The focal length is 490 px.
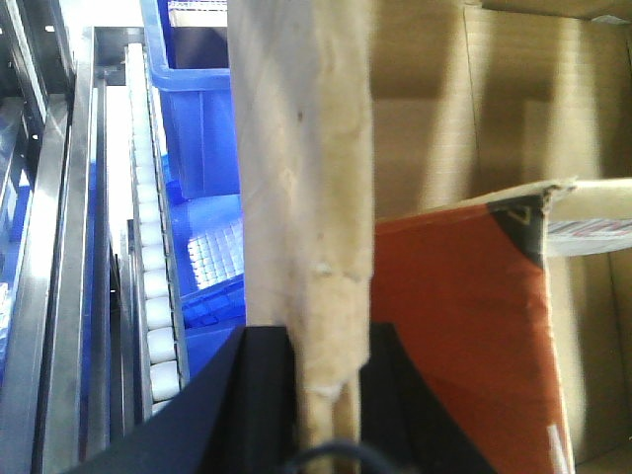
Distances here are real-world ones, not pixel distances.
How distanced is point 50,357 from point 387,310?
30.7 centimetres

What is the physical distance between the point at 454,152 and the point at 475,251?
7.18 inches

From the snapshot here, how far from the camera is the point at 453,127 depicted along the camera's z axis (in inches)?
12.29

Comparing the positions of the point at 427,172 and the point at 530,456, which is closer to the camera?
the point at 530,456

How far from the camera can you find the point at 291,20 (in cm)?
9.3

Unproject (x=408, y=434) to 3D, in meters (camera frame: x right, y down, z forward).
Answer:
(0.015, 0.032, 0.073)

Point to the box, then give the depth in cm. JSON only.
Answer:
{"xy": [420, 148], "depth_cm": 30.5}

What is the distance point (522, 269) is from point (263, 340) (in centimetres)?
7.4

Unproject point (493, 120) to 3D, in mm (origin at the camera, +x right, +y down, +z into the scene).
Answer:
(123, -62, 322)

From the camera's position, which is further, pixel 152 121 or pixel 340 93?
pixel 152 121

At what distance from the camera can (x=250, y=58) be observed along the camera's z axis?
148 millimetres

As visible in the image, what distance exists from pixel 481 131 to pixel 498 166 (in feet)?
0.082

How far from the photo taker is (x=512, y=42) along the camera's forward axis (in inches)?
12.88

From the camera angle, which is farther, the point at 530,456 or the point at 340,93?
the point at 530,456

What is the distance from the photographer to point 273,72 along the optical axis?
11.5 centimetres

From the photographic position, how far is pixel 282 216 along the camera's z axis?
0.112 meters

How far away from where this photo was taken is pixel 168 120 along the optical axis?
535 mm

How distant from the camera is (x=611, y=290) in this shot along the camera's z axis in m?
0.337
